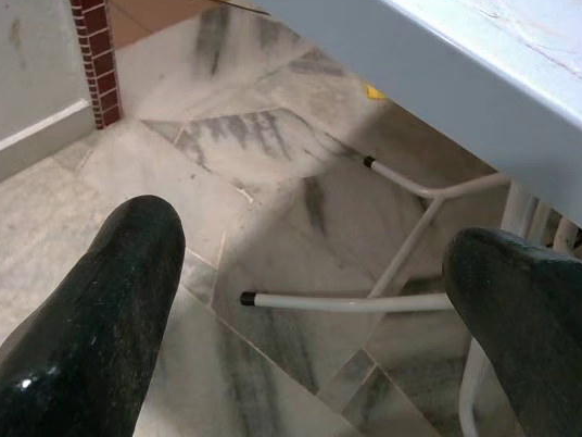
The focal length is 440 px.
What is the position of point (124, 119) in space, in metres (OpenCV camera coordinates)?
(-0.383, -0.229, 1.006)

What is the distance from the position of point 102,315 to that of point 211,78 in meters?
1.146

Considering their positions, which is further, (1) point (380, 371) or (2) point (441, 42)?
(1) point (380, 371)

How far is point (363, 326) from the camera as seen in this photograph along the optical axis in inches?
34.96

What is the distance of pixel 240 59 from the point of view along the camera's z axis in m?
1.194

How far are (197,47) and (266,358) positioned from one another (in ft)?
2.727

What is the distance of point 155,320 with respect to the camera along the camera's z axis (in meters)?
0.082

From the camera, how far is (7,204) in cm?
85.2

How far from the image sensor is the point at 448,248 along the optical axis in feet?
0.339

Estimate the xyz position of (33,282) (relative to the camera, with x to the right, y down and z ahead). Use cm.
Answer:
(-46.4, 11.4, 79.4)

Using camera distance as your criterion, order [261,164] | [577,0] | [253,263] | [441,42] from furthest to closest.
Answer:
[261,164]
[253,263]
[577,0]
[441,42]

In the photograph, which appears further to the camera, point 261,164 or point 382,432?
point 261,164

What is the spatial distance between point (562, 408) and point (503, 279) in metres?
0.023

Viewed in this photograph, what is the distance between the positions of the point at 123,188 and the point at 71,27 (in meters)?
0.314

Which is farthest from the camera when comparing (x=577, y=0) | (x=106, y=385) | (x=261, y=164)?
(x=261, y=164)

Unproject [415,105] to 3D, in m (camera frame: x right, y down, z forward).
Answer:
(0.058, -0.053, 0.205)

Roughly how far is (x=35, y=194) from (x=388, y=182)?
777 millimetres

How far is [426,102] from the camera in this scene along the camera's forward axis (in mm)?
202

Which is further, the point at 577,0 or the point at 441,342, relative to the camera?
the point at 441,342

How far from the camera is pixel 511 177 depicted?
0.651ft

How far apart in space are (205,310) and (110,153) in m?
0.406

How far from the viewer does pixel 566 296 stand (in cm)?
6.7

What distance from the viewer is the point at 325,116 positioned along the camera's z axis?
3.782 ft
